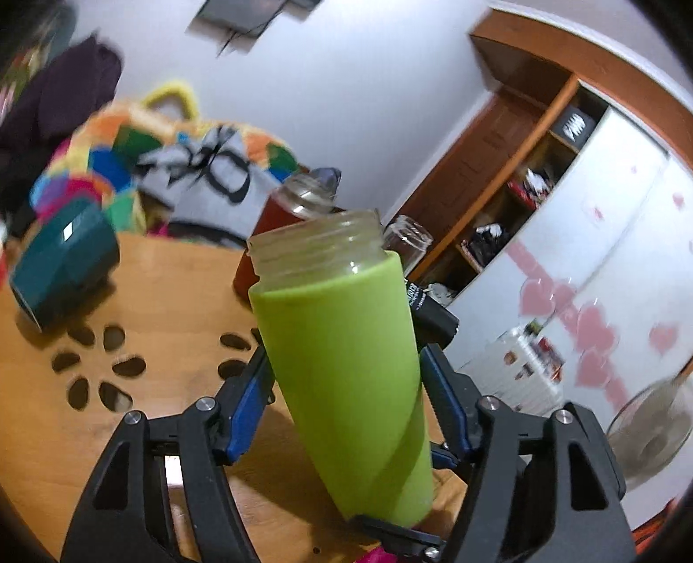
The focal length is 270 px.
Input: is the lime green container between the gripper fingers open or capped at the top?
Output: open, no lid on
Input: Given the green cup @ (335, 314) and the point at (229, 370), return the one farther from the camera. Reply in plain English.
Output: The point at (229, 370) is the more distant one.
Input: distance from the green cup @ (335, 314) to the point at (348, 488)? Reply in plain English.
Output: approx 92 mm
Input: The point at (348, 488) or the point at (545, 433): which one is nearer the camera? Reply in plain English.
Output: I'd say the point at (545, 433).
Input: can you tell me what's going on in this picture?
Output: a black gripper is around a lime green container with a clear neck over a wooden table, with a teal cup, jars and a colorful patterned fabric behind it and a white wardrobe with pink hearts off to the right.
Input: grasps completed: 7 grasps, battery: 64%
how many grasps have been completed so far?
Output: 7 grasps have been completed so far.
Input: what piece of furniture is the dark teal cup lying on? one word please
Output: table
